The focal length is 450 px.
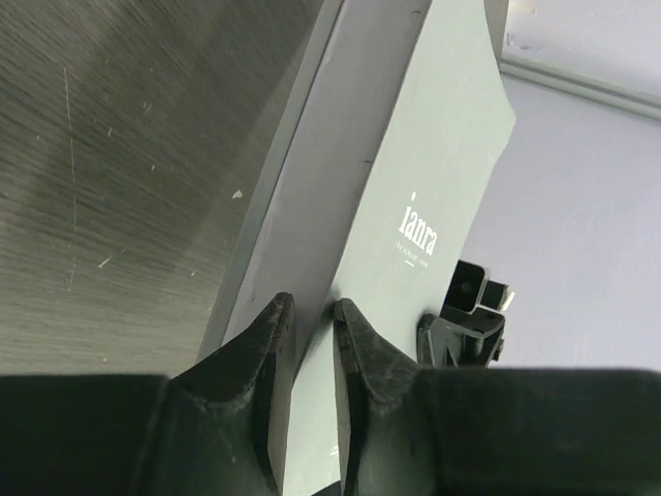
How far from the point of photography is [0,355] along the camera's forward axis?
0.204m

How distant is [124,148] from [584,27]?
75.7cm

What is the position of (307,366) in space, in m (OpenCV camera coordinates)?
(-0.008, 0.038, 0.142)

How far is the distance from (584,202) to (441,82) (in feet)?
2.335

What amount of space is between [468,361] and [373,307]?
162 mm

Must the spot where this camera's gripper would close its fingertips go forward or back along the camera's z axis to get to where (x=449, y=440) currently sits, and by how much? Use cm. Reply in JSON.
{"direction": "back", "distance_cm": 11.7}

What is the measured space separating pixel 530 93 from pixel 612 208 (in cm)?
25.7

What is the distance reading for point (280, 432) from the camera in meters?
0.103

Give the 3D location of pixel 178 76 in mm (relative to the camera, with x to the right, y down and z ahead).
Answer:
(-77, -87, 224)

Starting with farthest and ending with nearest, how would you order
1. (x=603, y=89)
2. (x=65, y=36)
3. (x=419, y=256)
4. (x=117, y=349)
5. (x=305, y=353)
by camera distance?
(x=603, y=89)
(x=117, y=349)
(x=419, y=256)
(x=65, y=36)
(x=305, y=353)

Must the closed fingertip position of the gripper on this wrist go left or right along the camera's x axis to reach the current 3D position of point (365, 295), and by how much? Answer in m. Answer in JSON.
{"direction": "right", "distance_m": 0.019}

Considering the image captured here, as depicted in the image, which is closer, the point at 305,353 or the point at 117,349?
the point at 305,353

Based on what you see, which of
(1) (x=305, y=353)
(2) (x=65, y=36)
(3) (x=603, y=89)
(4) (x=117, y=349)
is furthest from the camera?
(3) (x=603, y=89)

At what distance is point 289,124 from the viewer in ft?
0.509

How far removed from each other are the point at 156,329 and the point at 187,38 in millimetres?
184

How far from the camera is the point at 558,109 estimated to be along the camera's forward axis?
0.818m

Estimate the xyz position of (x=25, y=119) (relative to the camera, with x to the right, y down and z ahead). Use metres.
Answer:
(-0.119, -0.050, 0.169)

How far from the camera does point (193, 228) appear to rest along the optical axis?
287mm

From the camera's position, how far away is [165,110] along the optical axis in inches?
8.90

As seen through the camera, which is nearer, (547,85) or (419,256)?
(419,256)

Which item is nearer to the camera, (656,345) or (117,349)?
(117,349)

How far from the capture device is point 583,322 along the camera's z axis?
72.2cm

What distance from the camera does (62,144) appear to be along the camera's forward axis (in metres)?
0.186

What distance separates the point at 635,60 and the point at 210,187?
75.2cm

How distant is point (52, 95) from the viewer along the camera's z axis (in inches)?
6.85

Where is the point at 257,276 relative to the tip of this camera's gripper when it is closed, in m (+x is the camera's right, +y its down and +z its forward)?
(-0.018, -0.009, 0.002)

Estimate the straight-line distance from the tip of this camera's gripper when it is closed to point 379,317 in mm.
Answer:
52
